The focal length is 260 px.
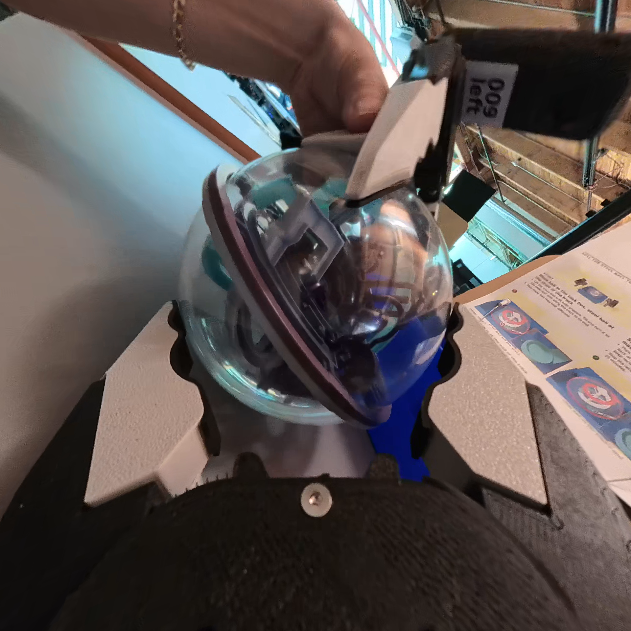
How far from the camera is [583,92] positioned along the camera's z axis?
0.451 feet

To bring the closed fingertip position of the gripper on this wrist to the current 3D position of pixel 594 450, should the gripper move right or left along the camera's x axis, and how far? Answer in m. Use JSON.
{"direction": "right", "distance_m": 0.312}

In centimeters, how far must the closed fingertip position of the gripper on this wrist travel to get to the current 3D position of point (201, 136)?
49.8

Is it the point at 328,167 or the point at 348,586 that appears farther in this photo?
the point at 328,167

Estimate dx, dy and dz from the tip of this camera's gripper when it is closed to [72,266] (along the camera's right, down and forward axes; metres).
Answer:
(-0.143, -0.015, 0.003)

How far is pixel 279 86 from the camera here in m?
0.190

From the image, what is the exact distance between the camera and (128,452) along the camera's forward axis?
0.199 feet

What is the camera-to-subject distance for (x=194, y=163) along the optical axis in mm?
380

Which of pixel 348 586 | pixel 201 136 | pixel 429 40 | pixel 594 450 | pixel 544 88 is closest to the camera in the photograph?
pixel 348 586

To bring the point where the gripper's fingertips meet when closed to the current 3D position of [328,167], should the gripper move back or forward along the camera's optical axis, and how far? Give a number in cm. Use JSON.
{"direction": "back", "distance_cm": 4.4}

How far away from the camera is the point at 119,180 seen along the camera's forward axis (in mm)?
238

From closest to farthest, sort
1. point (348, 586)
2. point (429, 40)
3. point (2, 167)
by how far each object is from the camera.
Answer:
point (348, 586) → point (429, 40) → point (2, 167)

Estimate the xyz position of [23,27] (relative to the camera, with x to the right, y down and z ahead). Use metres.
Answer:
(-0.328, -0.324, 0.297)

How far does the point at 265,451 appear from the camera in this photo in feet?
0.538

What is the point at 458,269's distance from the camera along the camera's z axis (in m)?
2.523

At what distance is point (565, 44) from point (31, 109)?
1.218 ft

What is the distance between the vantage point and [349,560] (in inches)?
1.67

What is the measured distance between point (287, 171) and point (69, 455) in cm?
11.2

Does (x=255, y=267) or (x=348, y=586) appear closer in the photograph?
(x=348, y=586)

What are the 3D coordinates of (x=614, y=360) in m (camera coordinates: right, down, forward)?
(0.380, 0.058, 0.337)

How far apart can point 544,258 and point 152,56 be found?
827 millimetres

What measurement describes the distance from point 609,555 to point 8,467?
0.165m

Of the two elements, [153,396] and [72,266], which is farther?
[72,266]

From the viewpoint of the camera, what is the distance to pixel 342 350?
0.093m

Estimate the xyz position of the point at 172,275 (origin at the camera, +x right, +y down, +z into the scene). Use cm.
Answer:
(-11.2, -3.1, 20.7)

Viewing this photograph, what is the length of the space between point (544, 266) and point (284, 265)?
0.510 meters

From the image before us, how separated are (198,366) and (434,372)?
0.174 metres
